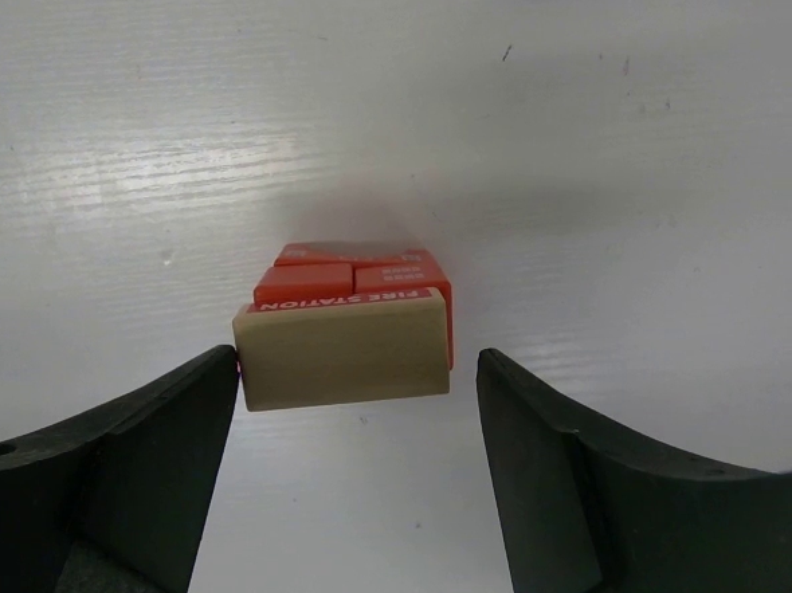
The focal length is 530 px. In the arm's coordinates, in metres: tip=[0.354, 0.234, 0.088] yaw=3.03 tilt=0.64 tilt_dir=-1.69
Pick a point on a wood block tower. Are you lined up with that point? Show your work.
Wood block tower: pixel (363, 278)
Going straight down, the gripper lands at: (355, 360)
Gap right in the image: about 0.002 m
Gap up in the image: about 0.018 m
Image right, in the arm's axes = (cos(yaw), sin(yaw)) = (cos(3.03), sin(3.03)) = (-0.994, 0.111)
Image up, in the arm's axes = (-sin(yaw), cos(yaw)) = (-0.111, -0.994)
Move = gap right * image right + gap up * image up = 0.002 * (-0.994, 0.111) + 0.018 * (-0.111, -0.994) = (-0.004, -0.018) m
Target = tip + move = (0.354, 0.234) + (-0.004, -0.018) = (0.350, 0.216) m
Length of the move = sqrt((-0.004)^2 + (-0.018)^2) = 0.018 m
Lined up (within 0.02 m)? 0.018 < 0.02, so yes
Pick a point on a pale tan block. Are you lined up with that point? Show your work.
Pale tan block: pixel (344, 350)
Going straight down, the gripper lands at: (355, 360)
Gap right in the image: about -0.002 m
Gap up in the image: about 0.004 m
Image right, in the arm's axes = (cos(yaw), sin(yaw)) = (cos(3.03), sin(3.03)) = (-0.994, 0.111)
Image up, in the arm's axes = (-sin(yaw), cos(yaw)) = (-0.111, -0.994)
Move = gap right * image right + gap up * image up = -0.002 * (-0.994, 0.111) + 0.004 * (-0.111, -0.994) = (0.002, -0.004) m
Target = tip + move = (0.354, 0.234) + (0.002, -0.004) = (0.356, 0.230) m
Length of the move = sqrt(0.002^2 + (-0.004)^2) = 0.004 m
Lined up (within 0.02 m)? 0.004 < 0.02, so yes
